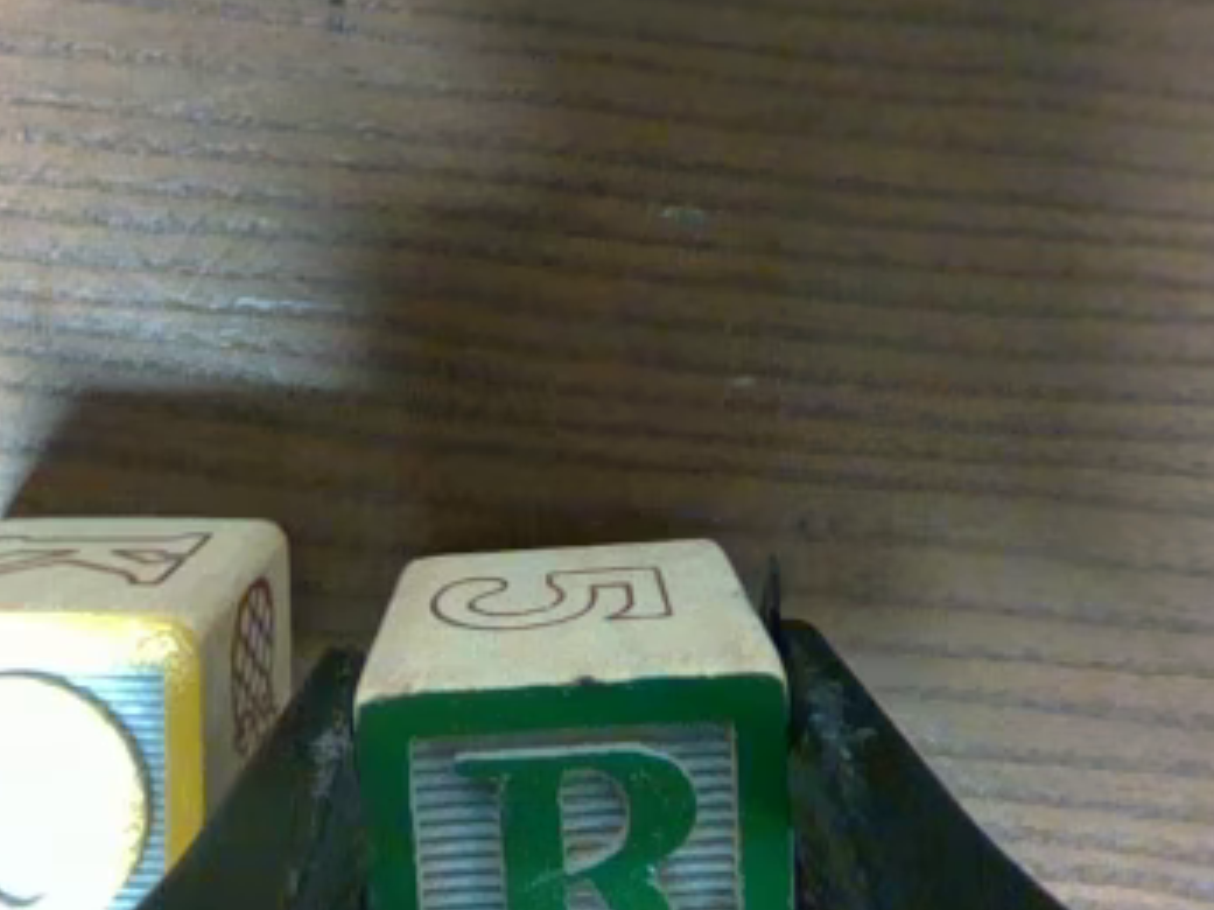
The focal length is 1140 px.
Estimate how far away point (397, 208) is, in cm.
11.0
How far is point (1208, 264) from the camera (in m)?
0.11
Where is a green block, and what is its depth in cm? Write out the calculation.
Pixel: (575, 698)
Edge pixels: (358, 754), (785, 754)
Size in pixels = 785 - 358 = 427 px
Physical size ≈ 2.8 cm
Depth = focal length · physical size / size in pixels = 1140 · 2.8 / 427 = 7.5 cm
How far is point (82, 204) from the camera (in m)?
0.11
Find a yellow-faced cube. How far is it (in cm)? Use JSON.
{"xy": [54, 680], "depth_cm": 8.3}
